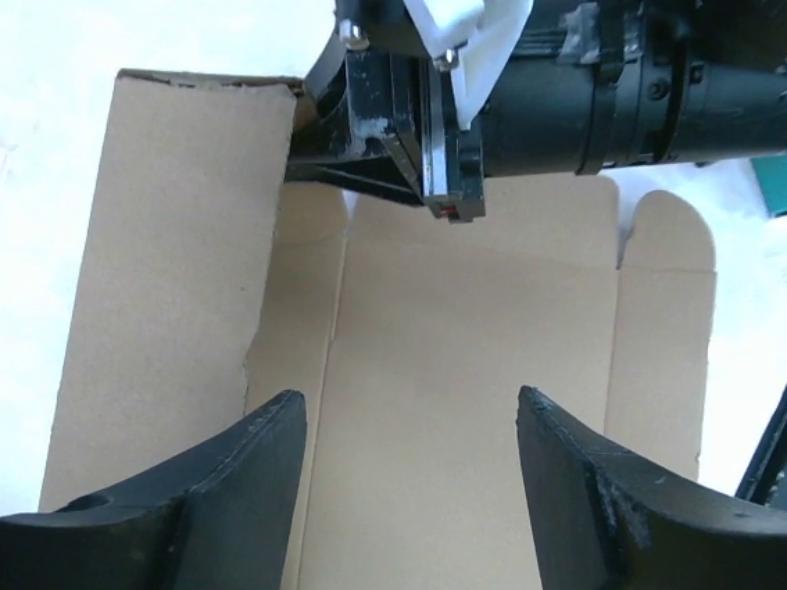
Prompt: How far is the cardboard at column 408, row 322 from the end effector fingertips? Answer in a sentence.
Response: That's about 21.0 centimetres.

